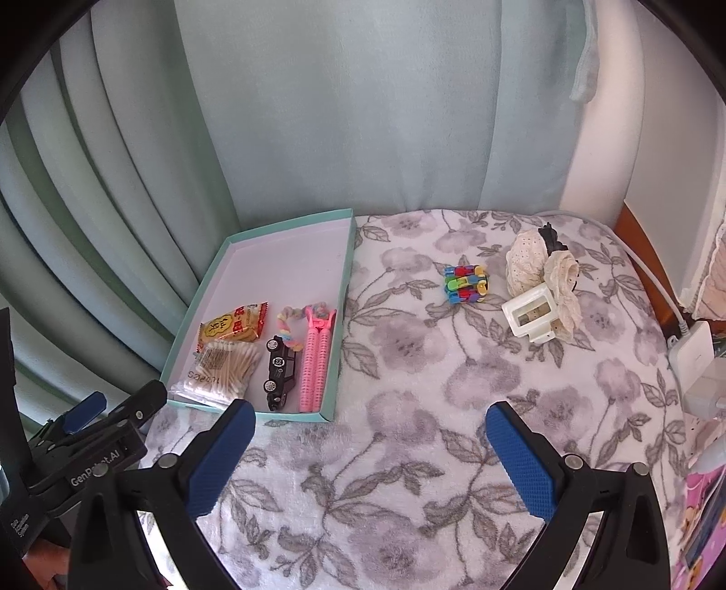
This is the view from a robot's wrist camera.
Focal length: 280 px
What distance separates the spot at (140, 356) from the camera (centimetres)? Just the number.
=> 30.1
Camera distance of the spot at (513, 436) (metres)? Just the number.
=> 0.078
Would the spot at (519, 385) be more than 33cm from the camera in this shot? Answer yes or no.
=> No.
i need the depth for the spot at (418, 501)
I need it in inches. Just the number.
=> 7.2
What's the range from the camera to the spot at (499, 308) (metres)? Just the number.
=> 0.269
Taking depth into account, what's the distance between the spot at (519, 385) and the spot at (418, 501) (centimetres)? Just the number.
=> 13.1
